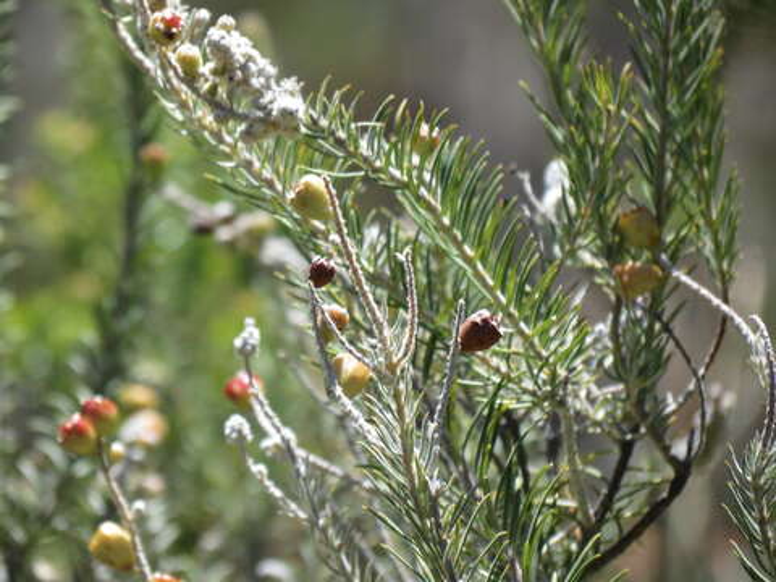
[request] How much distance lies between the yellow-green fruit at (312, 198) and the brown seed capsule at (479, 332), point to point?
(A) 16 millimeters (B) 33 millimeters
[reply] (B) 33 millimeters
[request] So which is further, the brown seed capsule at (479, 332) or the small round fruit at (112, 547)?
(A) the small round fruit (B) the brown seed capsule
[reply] (A) the small round fruit
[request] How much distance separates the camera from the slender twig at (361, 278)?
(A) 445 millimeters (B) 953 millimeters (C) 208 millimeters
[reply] (C) 208 millimeters
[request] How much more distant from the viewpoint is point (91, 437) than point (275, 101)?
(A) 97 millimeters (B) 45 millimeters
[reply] (B) 45 millimeters
